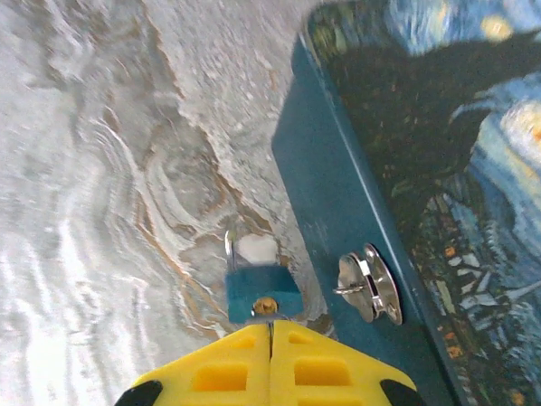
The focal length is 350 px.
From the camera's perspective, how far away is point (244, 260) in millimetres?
156

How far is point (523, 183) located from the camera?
0.332 ft

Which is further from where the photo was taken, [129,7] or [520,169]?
[129,7]

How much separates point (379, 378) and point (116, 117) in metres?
0.159

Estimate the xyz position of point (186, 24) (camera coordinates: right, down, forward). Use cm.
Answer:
(-4.6, -9.7, 19.3)

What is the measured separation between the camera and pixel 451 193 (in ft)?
0.316

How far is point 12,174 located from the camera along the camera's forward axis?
0.152 meters

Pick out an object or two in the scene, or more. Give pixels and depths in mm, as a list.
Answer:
- round silvery latch [371,285]: 102 mm
- padlock [261,294]: 136 mm
- silvery shackle [232,249]: 157 mm

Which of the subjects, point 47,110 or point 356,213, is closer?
point 356,213

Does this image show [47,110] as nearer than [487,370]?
No

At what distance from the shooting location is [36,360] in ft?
0.430

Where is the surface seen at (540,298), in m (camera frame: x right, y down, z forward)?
(0.069, 0.025, 0.090)

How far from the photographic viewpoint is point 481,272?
0.090m

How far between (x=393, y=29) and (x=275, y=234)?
0.093 metres

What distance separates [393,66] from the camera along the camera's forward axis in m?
0.107

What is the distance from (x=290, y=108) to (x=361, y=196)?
0.173 ft

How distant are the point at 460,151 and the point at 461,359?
0.056 meters

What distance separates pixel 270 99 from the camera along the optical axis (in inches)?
7.31
